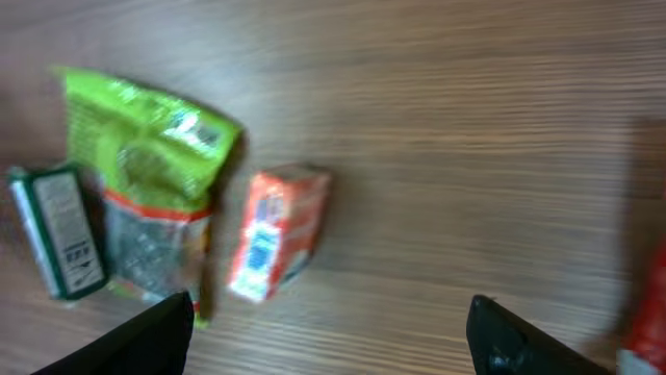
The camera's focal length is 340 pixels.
1. Looking at this photo, is the orange box near [279, 234] or the bag near [147, 136] farther from where the picture was taken? Format: JSON
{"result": "bag"}
2. Which would the camera see as farther away: the spot at [141, 200] or the spot at [492, 53]? Format: JSON
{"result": "spot at [141, 200]"}
3. depth of the red packet near [645, 314]
In cm, please. A rough figure will do. Format: JSON
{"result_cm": 18}
4. Which of the spot at [507, 260] and the spot at [155, 106] is the camera farther from? Format: JSON
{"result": "spot at [155, 106]"}
